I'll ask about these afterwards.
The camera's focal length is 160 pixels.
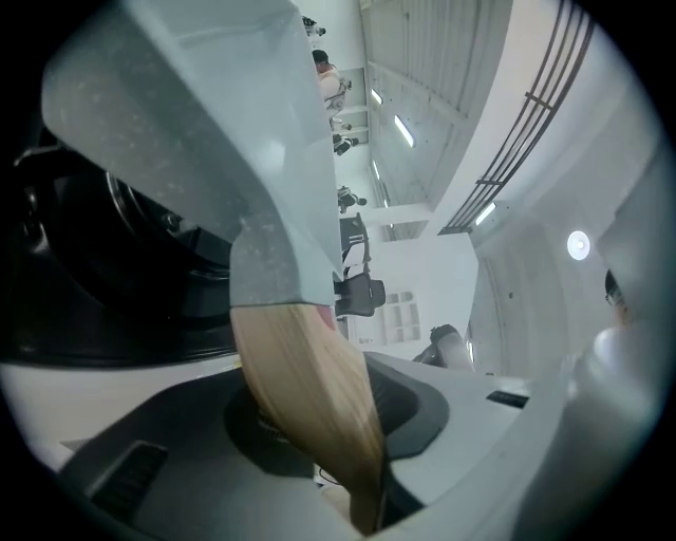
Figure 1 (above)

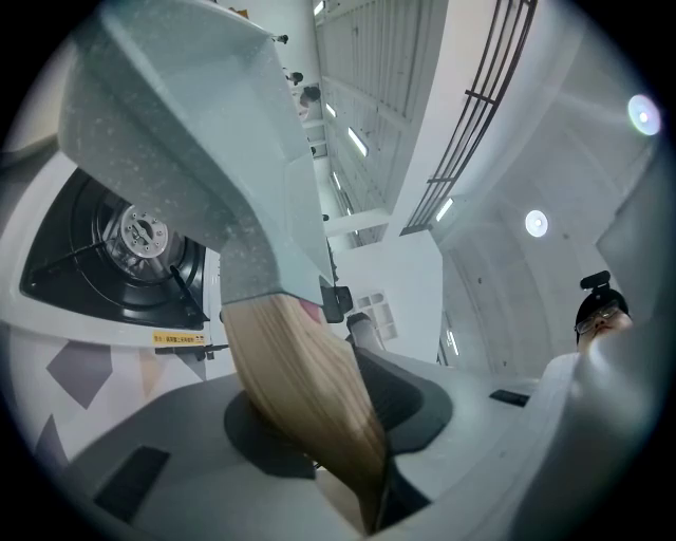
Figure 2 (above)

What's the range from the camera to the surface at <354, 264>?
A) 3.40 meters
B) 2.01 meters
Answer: A
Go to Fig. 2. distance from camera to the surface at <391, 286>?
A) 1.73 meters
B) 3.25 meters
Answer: B
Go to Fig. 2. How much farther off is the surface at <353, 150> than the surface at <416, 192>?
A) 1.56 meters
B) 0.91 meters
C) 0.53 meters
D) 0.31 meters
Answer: A
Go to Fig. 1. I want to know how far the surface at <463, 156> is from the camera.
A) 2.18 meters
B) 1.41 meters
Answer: B
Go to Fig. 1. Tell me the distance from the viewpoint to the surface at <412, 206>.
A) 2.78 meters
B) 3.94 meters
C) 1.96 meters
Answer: A
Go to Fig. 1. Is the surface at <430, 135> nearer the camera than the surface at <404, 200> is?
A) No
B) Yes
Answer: B
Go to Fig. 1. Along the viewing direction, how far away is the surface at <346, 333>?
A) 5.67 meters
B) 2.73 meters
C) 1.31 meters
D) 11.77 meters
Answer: B
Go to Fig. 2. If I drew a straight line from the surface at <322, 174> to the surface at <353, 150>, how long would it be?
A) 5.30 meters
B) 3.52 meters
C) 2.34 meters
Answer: C
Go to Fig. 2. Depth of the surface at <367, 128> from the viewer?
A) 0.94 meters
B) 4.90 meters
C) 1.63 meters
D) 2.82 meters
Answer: D
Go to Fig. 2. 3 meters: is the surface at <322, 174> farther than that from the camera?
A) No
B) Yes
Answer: B
